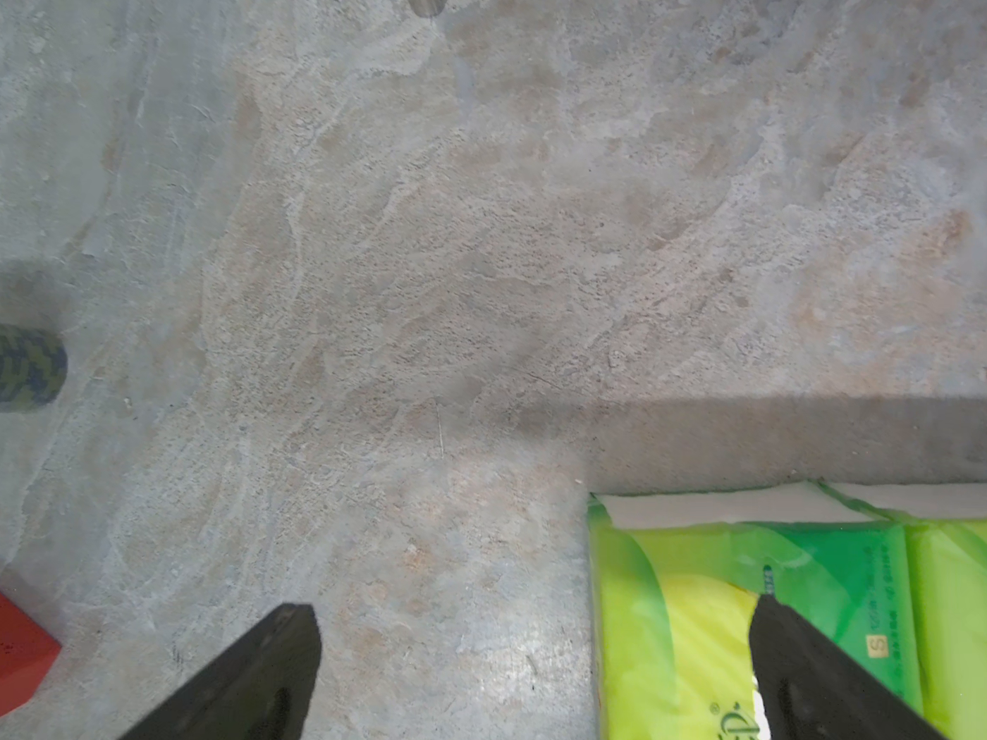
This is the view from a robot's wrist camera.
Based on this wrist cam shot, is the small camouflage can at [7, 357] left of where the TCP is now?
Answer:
yep
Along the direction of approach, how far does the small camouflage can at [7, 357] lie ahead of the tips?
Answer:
12.2 centimeters
